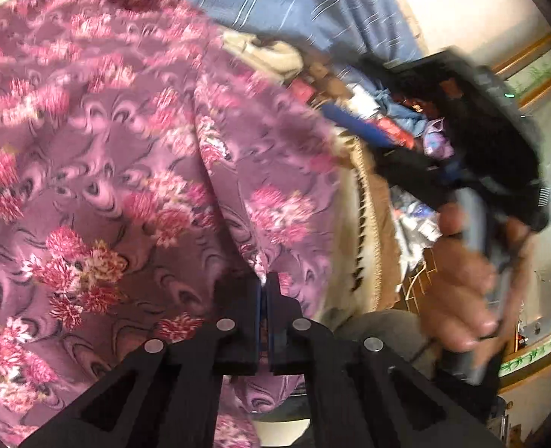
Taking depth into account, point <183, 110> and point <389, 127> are 52.2 cm apart.
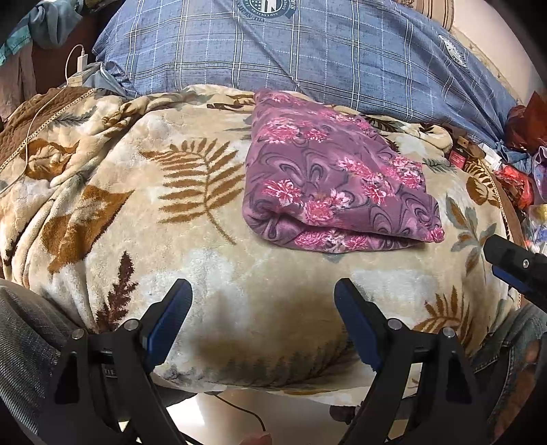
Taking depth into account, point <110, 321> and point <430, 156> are 61.0 cm apart.
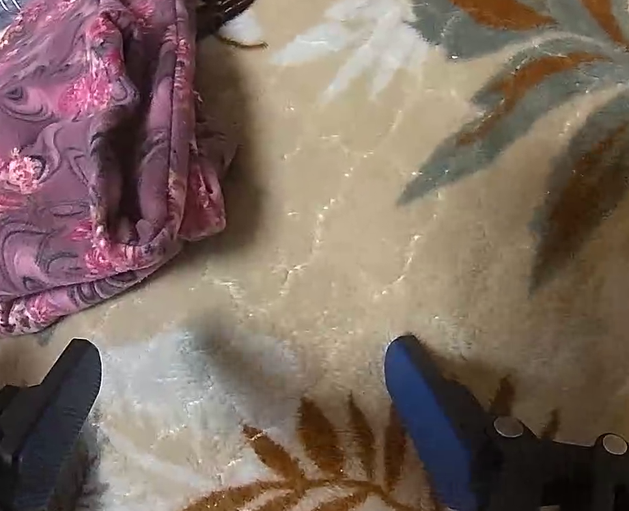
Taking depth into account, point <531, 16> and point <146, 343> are 18.6 cm apart.
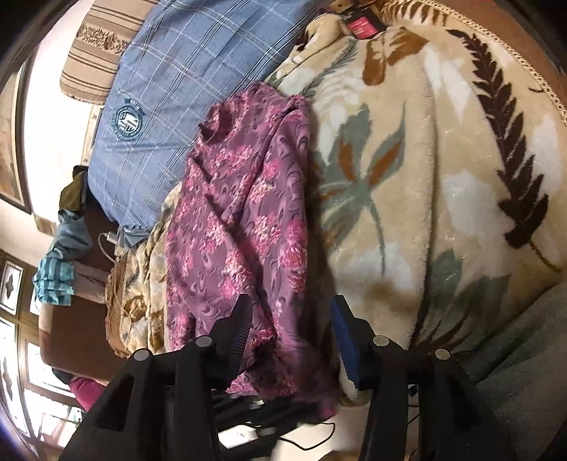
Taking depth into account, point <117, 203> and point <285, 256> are 84.4 cm apart.
